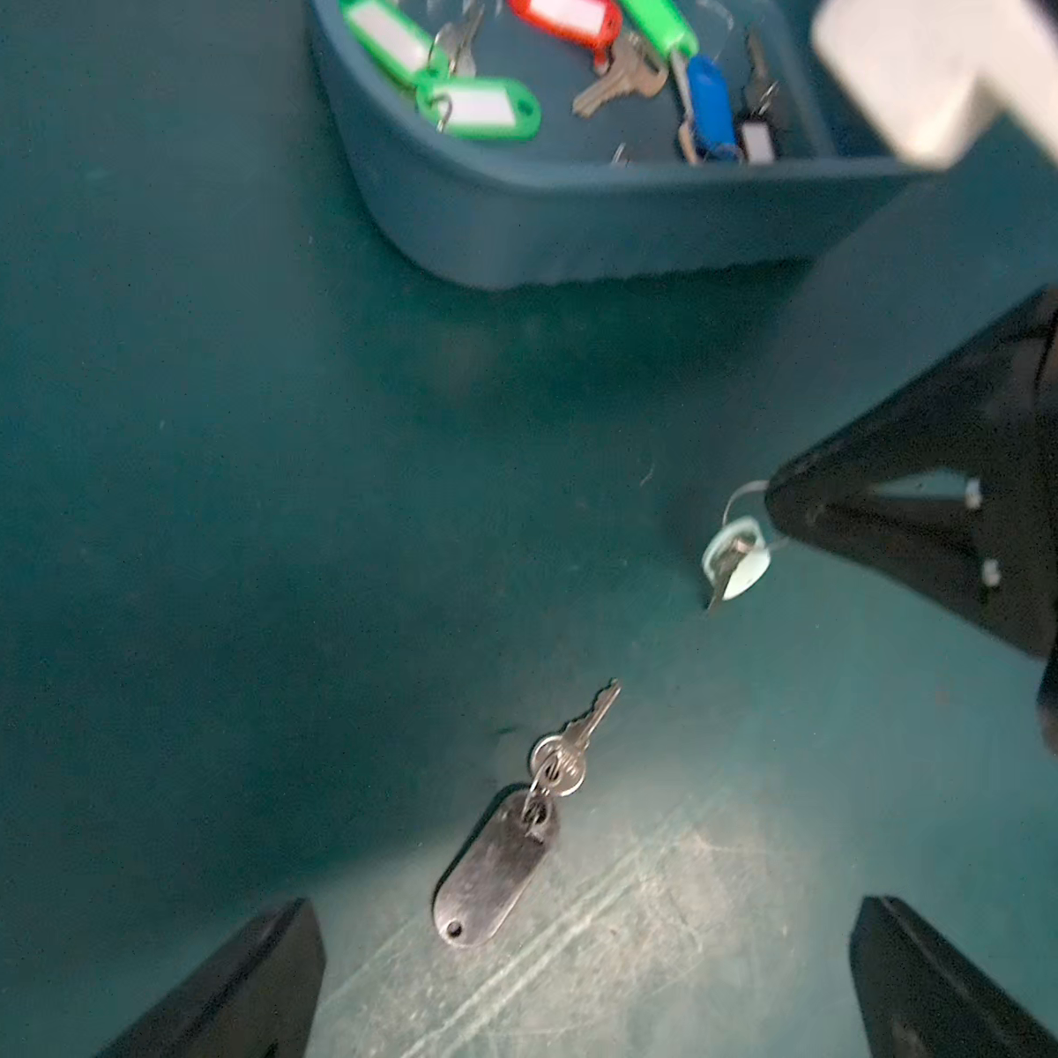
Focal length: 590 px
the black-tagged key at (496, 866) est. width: 2 centimeters.
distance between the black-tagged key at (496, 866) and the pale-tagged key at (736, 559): 12 centimeters.
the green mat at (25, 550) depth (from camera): 16 centimeters.
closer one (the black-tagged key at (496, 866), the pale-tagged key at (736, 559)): The black-tagged key.
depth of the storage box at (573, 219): 17 centimeters.
